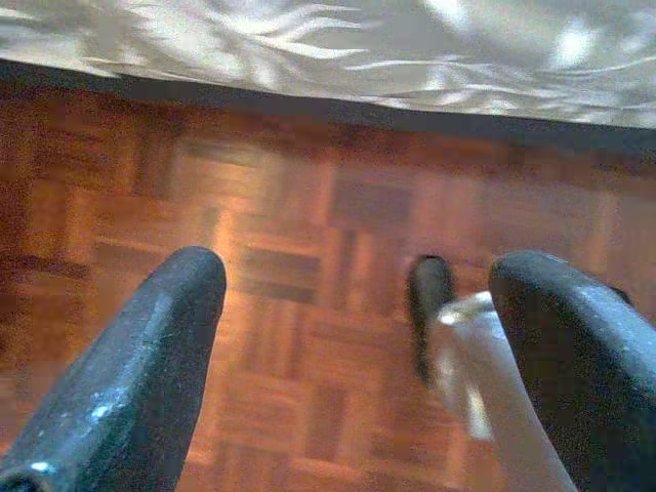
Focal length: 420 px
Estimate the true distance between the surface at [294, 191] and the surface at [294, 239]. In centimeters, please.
About 7.6 centimeters, straight-line.
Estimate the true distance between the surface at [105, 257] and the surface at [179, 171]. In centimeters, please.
About 18.8 centimeters, straight-line.
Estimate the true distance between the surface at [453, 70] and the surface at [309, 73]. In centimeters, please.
About 12.8 centimeters, straight-line.
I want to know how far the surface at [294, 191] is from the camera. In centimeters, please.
Roughly 64.9 centimeters from the viewpoint.
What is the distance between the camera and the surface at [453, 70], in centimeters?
34.9 centimeters or so.
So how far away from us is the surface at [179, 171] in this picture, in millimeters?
651 millimeters from the camera.
